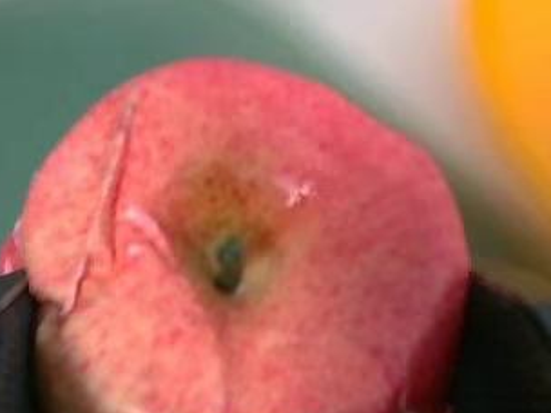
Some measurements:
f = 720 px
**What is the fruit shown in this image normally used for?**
It is normally eaten as food.

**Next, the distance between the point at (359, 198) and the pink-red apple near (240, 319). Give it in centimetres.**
Taking depth into account, the point at (359, 198) and the pink-red apple near (240, 319) are 2.2 cm apart.

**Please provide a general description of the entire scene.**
A pinkish-red apple fills most of the view, with its stem cavity facing the camera and crease-like marks on its skin. Dark shapes, which appear to be parts of a gripper, are visible at the lower left and lower right edges. The blurred background includes a green area, a pale area and a rounded yellow-orange object.

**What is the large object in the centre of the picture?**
It is an apple.

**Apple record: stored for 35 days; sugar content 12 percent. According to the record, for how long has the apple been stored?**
35 days.

